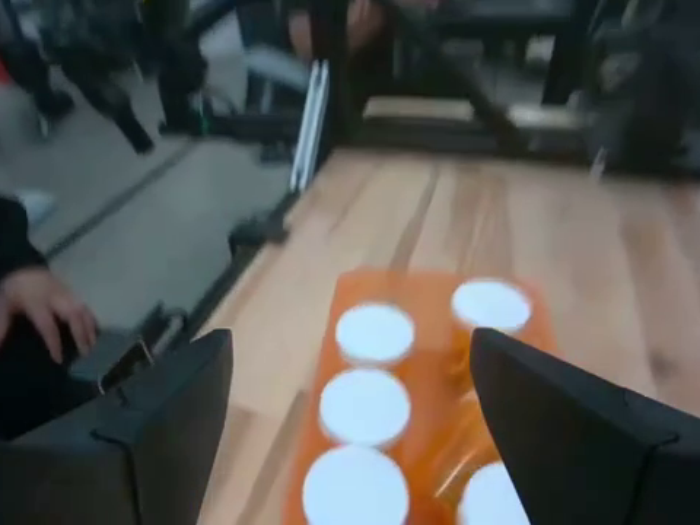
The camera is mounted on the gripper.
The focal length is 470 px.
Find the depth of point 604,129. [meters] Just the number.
0.57

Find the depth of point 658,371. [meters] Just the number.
0.33

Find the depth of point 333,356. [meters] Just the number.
0.27

